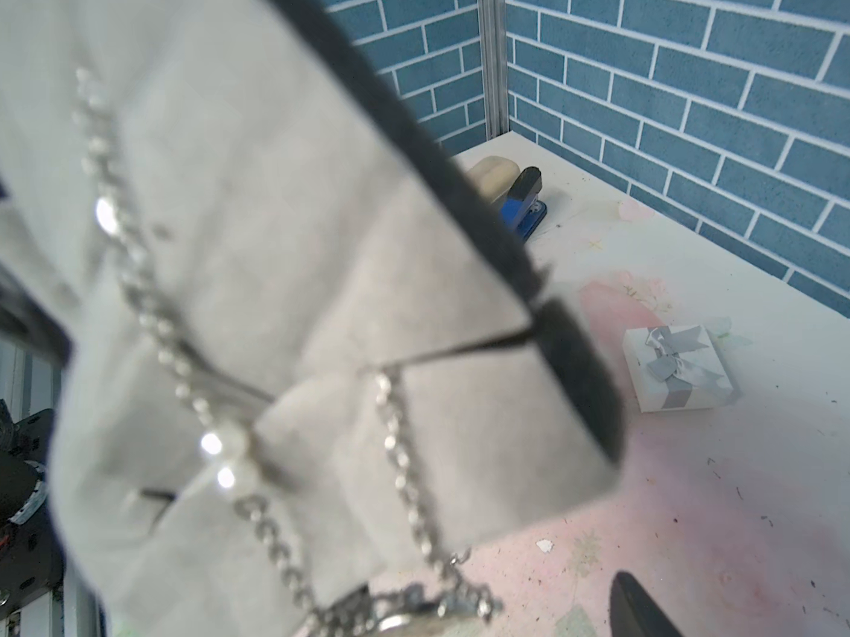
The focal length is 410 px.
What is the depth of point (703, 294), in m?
0.473
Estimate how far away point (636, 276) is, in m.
0.500
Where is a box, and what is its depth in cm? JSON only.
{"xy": [681, 379], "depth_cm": 36.7}
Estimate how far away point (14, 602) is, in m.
0.320
